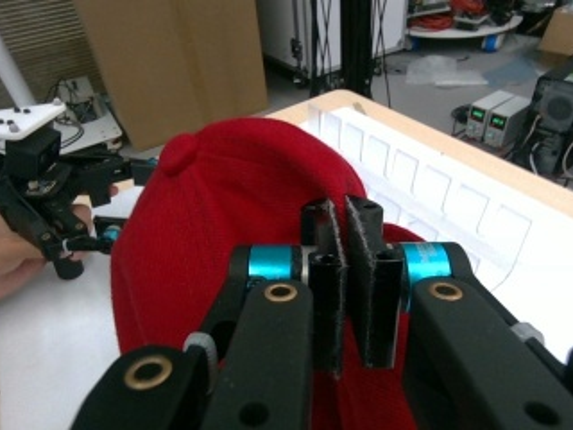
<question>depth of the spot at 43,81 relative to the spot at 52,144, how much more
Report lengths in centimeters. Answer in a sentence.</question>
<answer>The depth gap between the spot at 52,144 and the farther spot at 43,81 is 195 centimetres.</answer>
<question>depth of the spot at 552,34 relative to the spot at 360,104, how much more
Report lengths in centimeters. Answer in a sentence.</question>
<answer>The depth gap between the spot at 360,104 and the farther spot at 552,34 is 148 centimetres.</answer>
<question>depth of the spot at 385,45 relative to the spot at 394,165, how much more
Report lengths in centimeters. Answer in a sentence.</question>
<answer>The depth gap between the spot at 394,165 and the farther spot at 385,45 is 210 centimetres.</answer>
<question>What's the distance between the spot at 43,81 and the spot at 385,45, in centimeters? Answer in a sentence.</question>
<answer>In the real scene, the spot at 43,81 and the spot at 385,45 are separated by 209 centimetres, point to point.</answer>
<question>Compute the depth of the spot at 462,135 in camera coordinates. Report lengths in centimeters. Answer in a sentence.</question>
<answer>Seen from the camera, the spot at 462,135 lies at a depth of 174 centimetres.</answer>
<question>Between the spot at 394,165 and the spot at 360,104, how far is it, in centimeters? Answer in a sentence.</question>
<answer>The Euclidean distance from the spot at 360,104 to the spot at 394,165 measures 29 centimetres.</answer>
